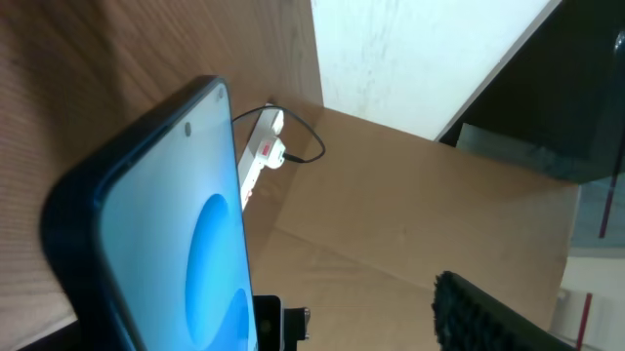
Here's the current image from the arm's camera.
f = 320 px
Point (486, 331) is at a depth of 7.0 cm.
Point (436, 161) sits 96.1 cm from the camera.
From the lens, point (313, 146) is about 102.7 cm away.
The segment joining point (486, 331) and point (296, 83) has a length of 66.6 cm.
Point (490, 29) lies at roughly 51.4 cm from the camera.
